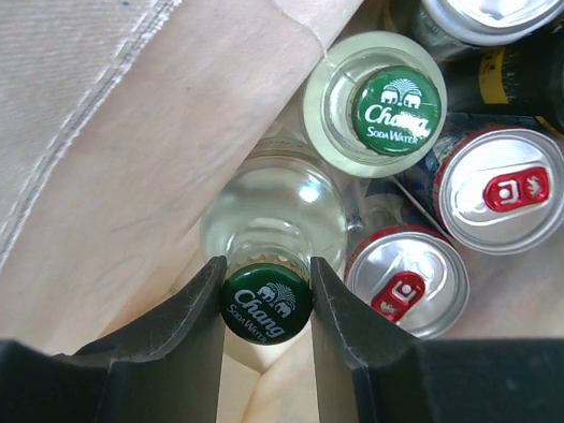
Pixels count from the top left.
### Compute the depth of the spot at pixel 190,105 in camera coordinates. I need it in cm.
The camera is 10.2 centimetres from the spot at pixel 190,105.

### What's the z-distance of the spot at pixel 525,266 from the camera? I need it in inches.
About 7.6 inches.

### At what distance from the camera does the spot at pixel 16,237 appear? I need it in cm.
Estimated at 8.8 centimetres.

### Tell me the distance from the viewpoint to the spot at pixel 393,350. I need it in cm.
The depth is 7.0 centimetres.

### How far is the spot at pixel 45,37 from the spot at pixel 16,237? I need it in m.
That's roughly 0.046 metres.

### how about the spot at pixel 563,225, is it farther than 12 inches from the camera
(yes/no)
no

